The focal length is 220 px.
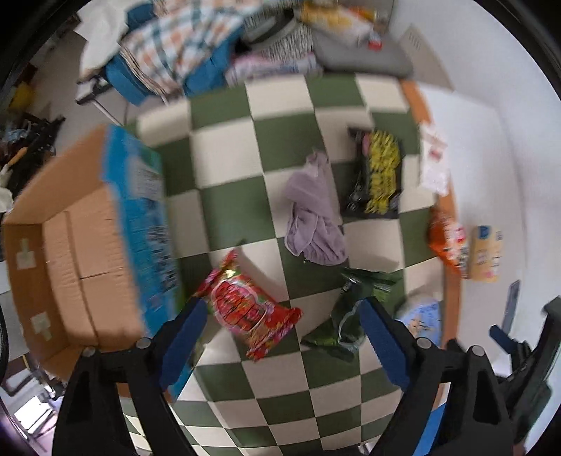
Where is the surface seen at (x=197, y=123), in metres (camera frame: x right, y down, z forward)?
(-0.102, -0.138, 0.217)

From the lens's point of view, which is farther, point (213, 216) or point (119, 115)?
point (119, 115)

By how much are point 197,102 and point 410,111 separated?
29.3 centimetres

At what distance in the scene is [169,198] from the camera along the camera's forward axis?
221 mm

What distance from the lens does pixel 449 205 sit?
0.797 feet

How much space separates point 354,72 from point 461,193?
1.937 feet

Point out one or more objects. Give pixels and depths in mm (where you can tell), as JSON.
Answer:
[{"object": "green bag", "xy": [351, 312], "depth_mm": 199}, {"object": "red snack bag", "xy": [247, 310], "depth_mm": 207}, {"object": "black-and-yellow pack", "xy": [380, 175], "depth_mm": 215}, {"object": "open cardboard box", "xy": [70, 253]}, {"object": "purple cloth", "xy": [312, 214], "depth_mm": 201}, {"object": "green-and-cream checkered mat", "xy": [231, 210], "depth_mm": 226}]

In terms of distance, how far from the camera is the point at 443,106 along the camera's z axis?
235mm

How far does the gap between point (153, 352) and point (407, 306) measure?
27.7 cm

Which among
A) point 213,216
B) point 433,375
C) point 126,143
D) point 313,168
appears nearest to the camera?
point 433,375

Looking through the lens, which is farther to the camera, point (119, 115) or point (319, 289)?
point (119, 115)

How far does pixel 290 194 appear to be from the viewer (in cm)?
20.7

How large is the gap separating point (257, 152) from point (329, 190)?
9.1 cm

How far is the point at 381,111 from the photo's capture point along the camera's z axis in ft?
0.754

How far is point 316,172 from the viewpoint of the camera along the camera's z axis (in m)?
0.202

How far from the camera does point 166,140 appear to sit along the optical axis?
8.49 inches

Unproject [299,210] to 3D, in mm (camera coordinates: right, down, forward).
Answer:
(17, -27, 203)

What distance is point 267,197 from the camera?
22.8 centimetres
